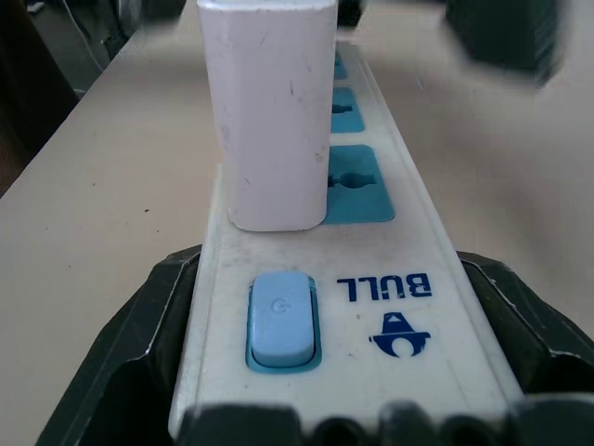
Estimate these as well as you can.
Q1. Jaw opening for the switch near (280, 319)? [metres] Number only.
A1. 0.011

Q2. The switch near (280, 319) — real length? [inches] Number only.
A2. 0.7

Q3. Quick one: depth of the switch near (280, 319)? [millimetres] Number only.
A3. 64

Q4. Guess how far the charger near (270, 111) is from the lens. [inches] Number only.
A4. 2.6

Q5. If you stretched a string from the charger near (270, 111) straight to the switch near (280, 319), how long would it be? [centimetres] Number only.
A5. 3.7

